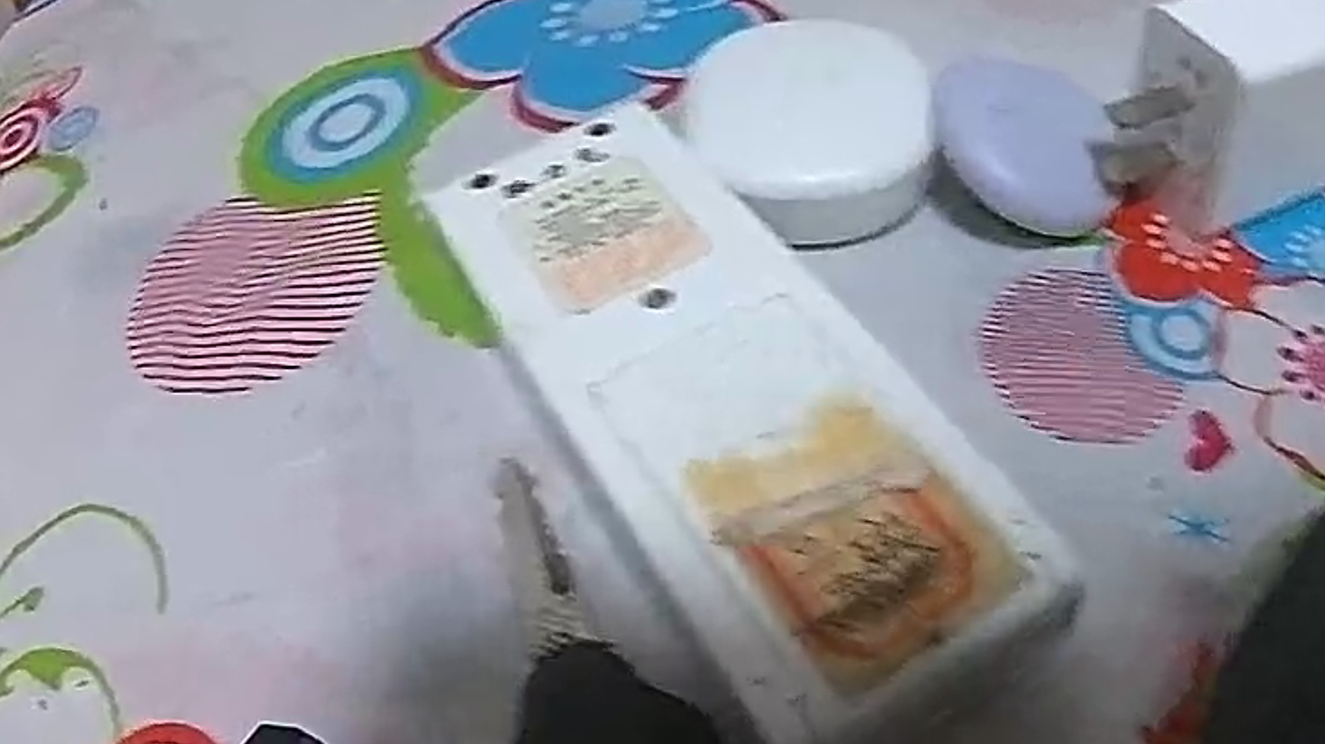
If this picture were rotated 180 degrees, would the white plug charger end up to the right or left of the white power strip?
Left
Which vertical edge of the frame is not the closest one to the white plug charger, right or left?
Left
